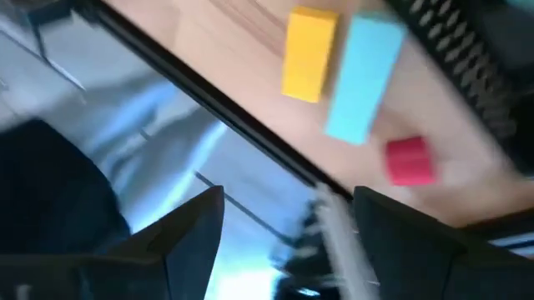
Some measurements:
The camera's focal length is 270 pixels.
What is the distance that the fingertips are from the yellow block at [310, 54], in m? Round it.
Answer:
0.11
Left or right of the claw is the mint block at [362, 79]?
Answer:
right
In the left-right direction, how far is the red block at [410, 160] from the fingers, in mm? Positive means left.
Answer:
-93
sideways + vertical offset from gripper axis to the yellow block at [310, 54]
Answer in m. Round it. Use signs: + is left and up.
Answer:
(-0.02, 0.05)
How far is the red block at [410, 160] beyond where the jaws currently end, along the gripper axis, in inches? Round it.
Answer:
3
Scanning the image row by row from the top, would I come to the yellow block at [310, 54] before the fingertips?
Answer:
yes
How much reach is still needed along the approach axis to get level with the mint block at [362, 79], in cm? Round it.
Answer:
8
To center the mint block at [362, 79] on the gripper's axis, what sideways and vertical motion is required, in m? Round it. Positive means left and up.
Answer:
(-0.05, 0.04)
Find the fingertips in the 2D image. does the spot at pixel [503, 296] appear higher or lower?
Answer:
lower
